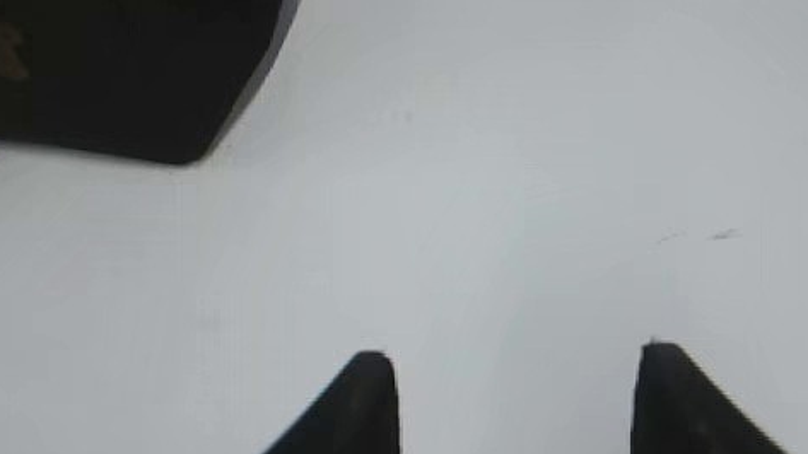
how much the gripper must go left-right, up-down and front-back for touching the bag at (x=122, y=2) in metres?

0.150 metres to the left, 0.020 metres up, 0.242 metres forward

